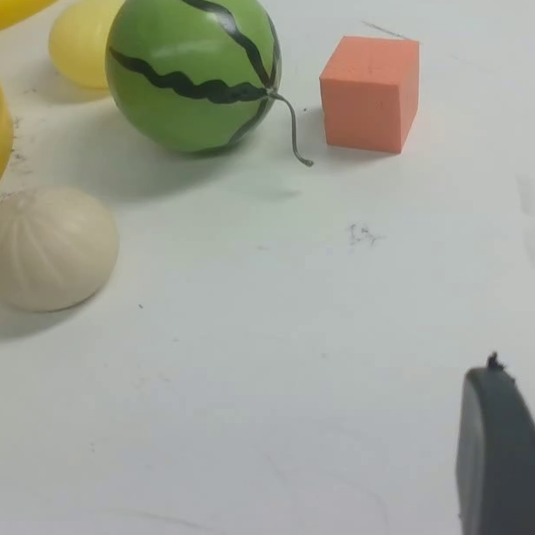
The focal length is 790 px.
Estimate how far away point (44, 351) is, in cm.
29.9
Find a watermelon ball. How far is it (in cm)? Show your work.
Pixel: (192, 51)
Endpoints: (116, 103), (279, 58)
Size in the image = sqrt((279 - 116)^2 + (103 - 58)^2) = 169 px
True size ≈ 7.2 cm
Distance from the camera = focal length * true size / size in the image = 790 * 7.2 / 169 = 33.7 cm
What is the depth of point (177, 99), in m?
0.324
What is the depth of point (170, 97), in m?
0.325
